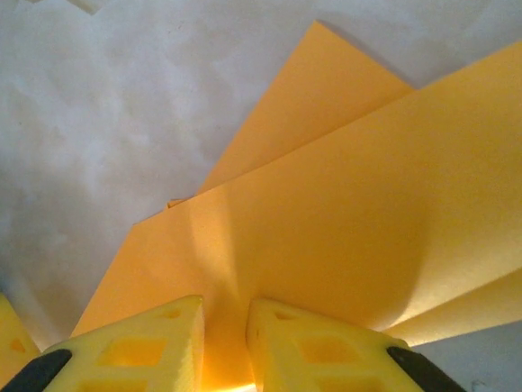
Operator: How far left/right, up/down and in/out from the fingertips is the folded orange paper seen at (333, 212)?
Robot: right by 0.022m / up by 0.031m / back by 0.000m
